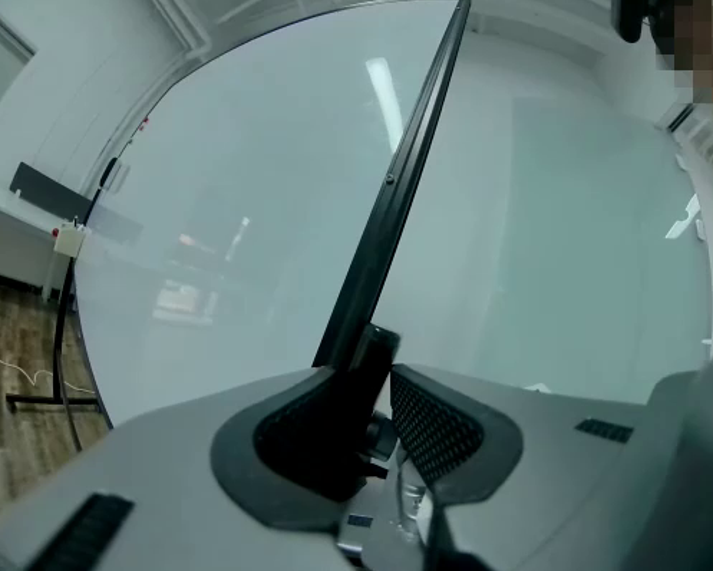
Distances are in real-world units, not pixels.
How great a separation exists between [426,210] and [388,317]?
39.3 centimetres

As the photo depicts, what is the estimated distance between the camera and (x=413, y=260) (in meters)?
0.692

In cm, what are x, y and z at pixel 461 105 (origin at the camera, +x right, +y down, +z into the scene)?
(47.0, -79.2, 71.6)

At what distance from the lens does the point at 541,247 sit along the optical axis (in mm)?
565

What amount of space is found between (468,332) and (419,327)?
149mm

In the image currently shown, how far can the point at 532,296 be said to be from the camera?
55.9 cm

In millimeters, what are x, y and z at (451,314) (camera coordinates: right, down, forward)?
(290, 94, 634)

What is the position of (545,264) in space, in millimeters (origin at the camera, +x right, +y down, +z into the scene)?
(600, -54, 554)

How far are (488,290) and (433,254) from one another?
0.676 feet

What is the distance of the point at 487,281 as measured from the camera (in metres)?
0.613

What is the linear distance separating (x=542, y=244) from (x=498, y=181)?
0.270 metres

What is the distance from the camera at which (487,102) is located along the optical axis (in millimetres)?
680

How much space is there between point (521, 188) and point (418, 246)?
1.436 feet

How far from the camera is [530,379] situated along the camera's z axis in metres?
0.523

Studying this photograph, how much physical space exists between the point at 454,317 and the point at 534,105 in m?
1.027

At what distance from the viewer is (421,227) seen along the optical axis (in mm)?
700

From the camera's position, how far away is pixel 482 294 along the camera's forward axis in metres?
0.613

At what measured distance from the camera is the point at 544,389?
502 mm
